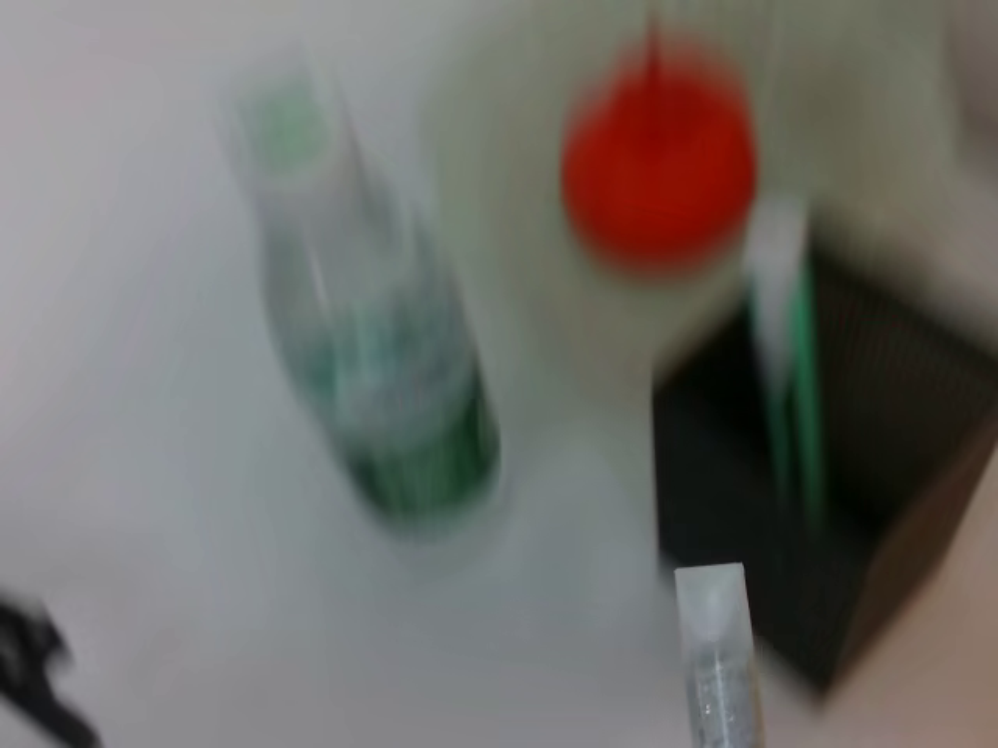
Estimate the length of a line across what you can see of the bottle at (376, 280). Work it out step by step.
Real size ≈ 5.4 cm
Edges: (268, 322), (443, 256)
Size in pixels = √((443 − 268)² + (322 − 256)²) = 187 px
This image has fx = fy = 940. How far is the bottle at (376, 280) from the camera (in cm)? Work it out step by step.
Depth = focal length × real size / size in pixels = 940 × 5.4 / 187 = 27.1 cm
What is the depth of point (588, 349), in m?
0.399
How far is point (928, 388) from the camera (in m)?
0.282
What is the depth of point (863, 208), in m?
0.394
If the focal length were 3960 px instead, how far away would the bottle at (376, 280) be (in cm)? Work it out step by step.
Depth = focal length × real size / size in pixels = 3960 × 5.4 / 187 = 114.4 cm
